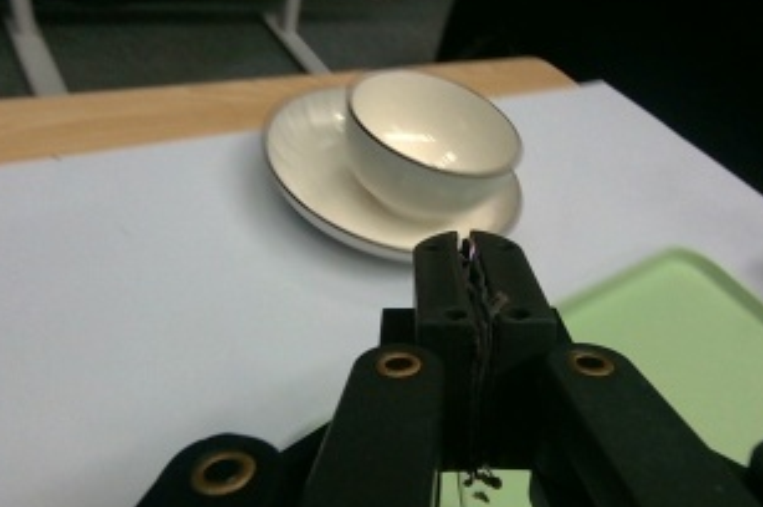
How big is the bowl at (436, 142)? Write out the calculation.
Real size ≈ 11.1 cm
Edges: (351, 145), (520, 145)
Apparent size = 520 − 351 = 169 px
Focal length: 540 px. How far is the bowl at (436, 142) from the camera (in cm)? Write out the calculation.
Depth = focal length × real size / apparent size = 540 × 11.1 / 169 = 35.5 cm
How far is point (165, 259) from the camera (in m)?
0.297
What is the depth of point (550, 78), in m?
0.685
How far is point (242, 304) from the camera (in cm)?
29.2
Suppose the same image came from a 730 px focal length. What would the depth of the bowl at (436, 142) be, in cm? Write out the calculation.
Depth = focal length × real size / apparent size = 730 × 11.1 / 169 = 47.9 cm
